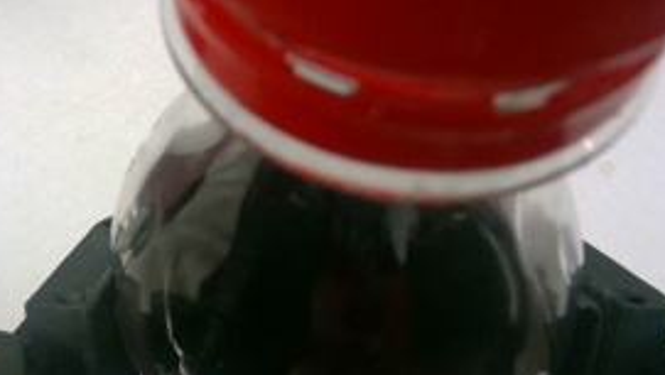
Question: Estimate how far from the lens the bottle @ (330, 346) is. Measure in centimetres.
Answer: It's about 6.9 centimetres away.

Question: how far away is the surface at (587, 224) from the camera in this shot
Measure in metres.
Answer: 0.197 metres from the camera.

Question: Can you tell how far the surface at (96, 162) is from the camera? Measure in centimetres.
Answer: Around 20.2 centimetres.

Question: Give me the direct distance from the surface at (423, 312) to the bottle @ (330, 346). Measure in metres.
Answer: Around 0.013 metres, point to point.

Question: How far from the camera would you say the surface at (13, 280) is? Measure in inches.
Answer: That's 6.9 inches.

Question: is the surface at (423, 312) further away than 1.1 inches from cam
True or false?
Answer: true

